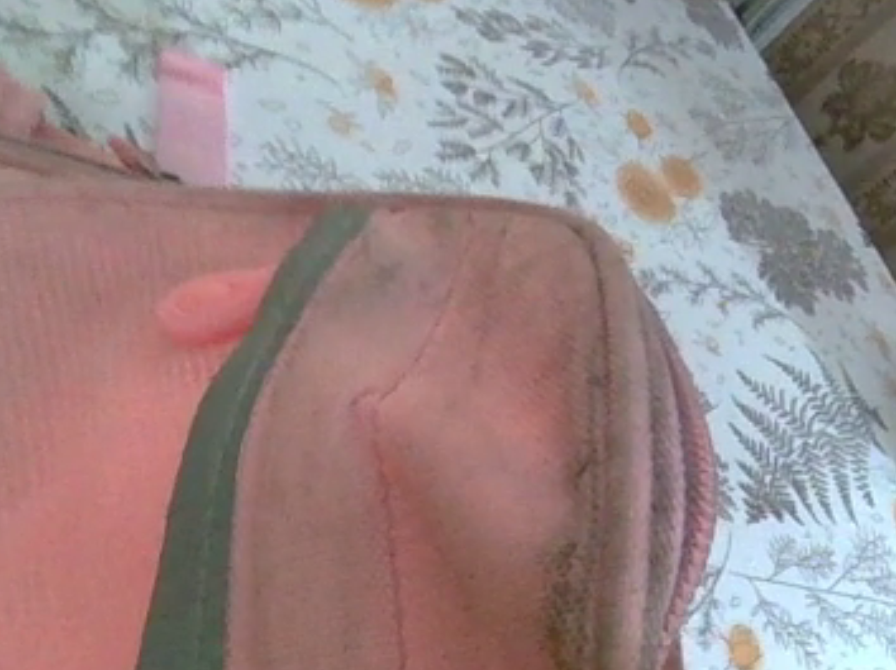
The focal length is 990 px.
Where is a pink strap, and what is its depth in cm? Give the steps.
Position in the image: (191, 137)
Edge pixels: (158, 117), (226, 117)
Apparent size = 226 − 158 = 68 px
Actual size ≈ 2.5 cm
Distance = focal length × actual size / apparent size = 990 × 2.5 / 68 = 36.4 cm
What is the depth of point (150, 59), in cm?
37.5
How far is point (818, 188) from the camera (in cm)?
67.1
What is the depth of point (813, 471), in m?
0.509
